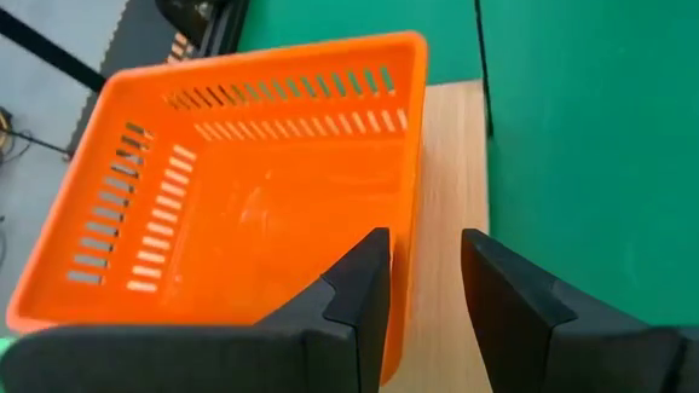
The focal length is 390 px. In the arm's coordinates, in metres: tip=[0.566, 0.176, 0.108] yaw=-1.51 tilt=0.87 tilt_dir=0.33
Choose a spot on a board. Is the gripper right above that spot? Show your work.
Board: at (454, 203)
Spot straight below the gripper: (455, 287)
Offset right in the picture ≈ 0.003 m
Offset up in the picture ≈ 0.034 m
Picture right, in the arm's axes = (cos(yaw), sin(yaw)) = (cos(-1.51), sin(-1.51)) = (0.061, -0.998)
Picture up, in the arm's axes = (-sin(yaw), cos(yaw)) = (0.998, 0.061)
Move = offset right * picture right + offset up * picture up = 0.003 * (0.061, -0.998) + 0.034 * (0.998, 0.061) = (0.034, -0.001) m
Goal = tip + move = (0.566, 0.176) + (0.034, -0.001) = (0.600, 0.175) m
Distance to move = sqrt(0.034^2 + (-0.001)^2) = 0.034 m
Lined up (within 0.02 m)? 0.034 >= 0.02, so no
